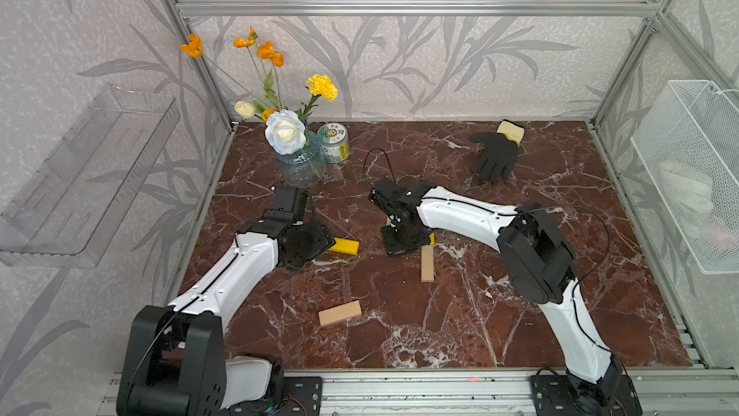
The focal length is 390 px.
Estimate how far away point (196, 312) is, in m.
0.45
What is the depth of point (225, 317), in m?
0.48
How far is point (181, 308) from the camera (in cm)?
44.6
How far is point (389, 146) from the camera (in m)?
1.17
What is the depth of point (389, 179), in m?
0.81
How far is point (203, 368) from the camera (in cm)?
41.5
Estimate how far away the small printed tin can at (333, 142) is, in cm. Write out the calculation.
Edge pixels: (333, 121), (333, 164)
Physical size: about 12.3 cm
Apparent size = 164 - 121 = 43 px
Depth = focal length * physical size / apparent size = 390 * 12.3 / 43 = 111.6 cm
